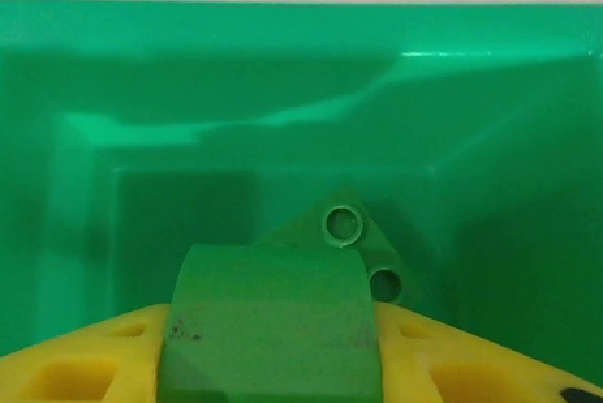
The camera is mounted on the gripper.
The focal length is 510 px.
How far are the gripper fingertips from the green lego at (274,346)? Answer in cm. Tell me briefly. Looks like 1.9 centimetres.
